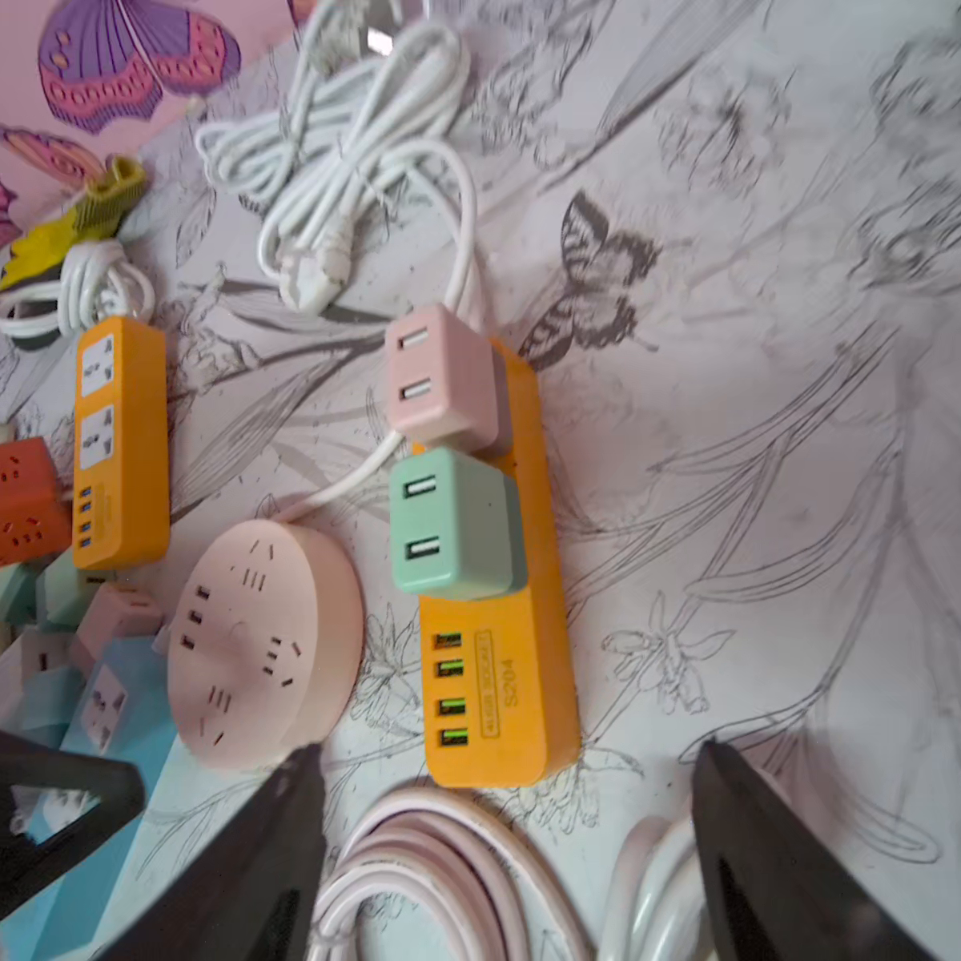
Where's the pink plug at (444, 408) relative to the claw, left or right?
(A) right
(B) left
Answer: (B) left
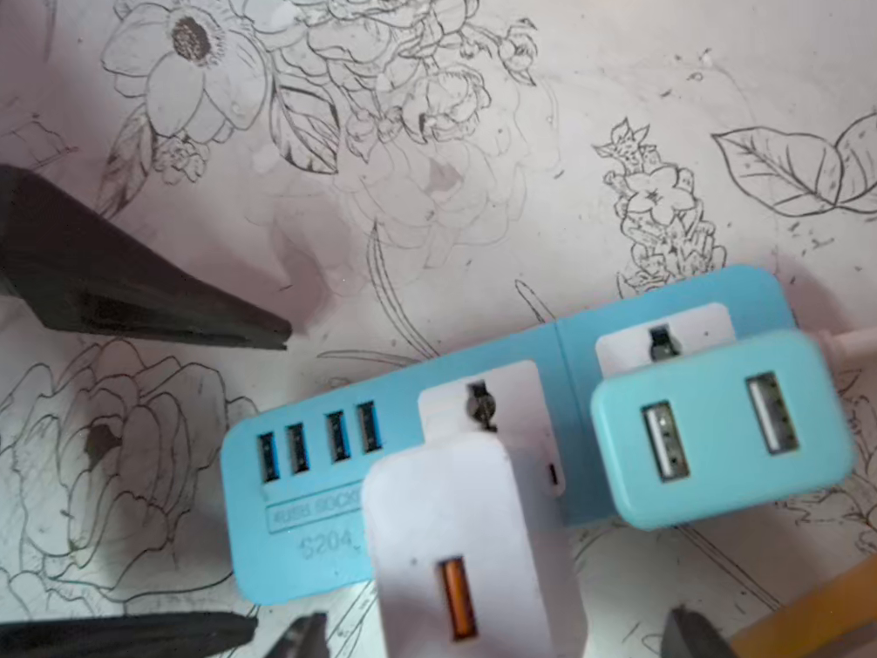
Where's the teal charger at (722, 426) relative to the claw, left or right?
(A) right
(B) left
Answer: (A) right
